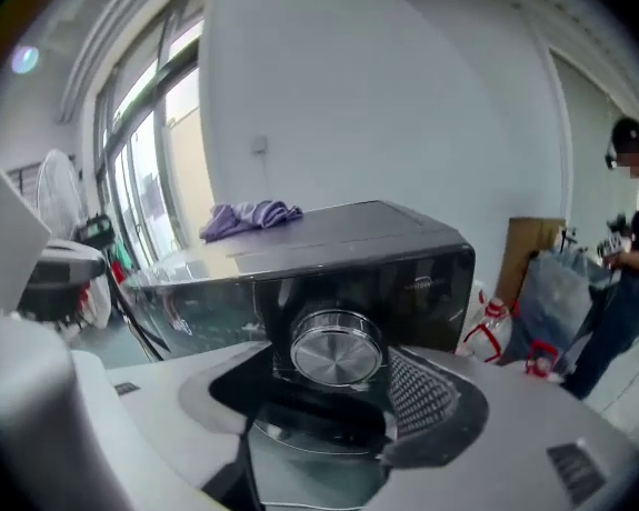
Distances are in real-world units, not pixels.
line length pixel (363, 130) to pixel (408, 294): 0.817 m.
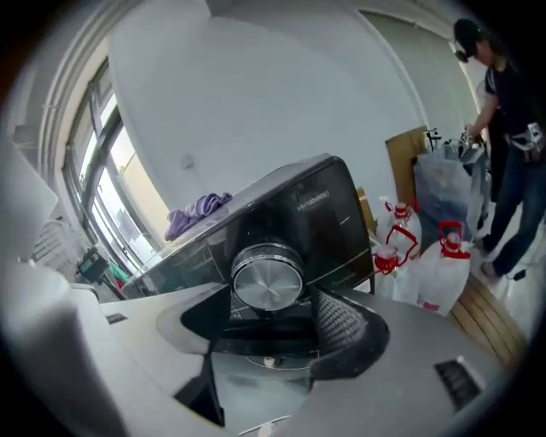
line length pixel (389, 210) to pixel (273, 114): 0.845 m.
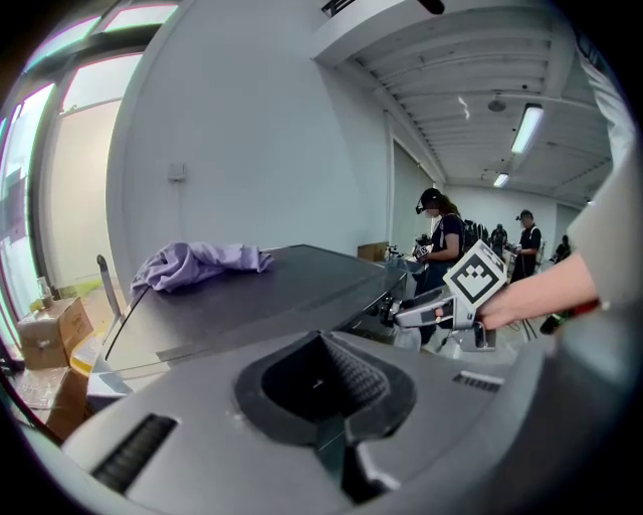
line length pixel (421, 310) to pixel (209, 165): 0.949 m.
